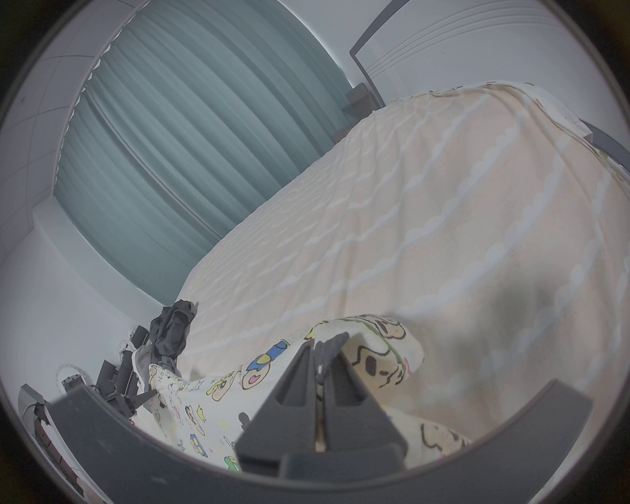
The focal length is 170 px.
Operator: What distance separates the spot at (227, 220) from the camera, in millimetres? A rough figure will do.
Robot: 1457 millimeters.
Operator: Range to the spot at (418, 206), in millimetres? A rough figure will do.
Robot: 202 millimeters.
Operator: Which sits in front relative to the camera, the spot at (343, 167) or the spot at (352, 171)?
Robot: The spot at (352, 171).
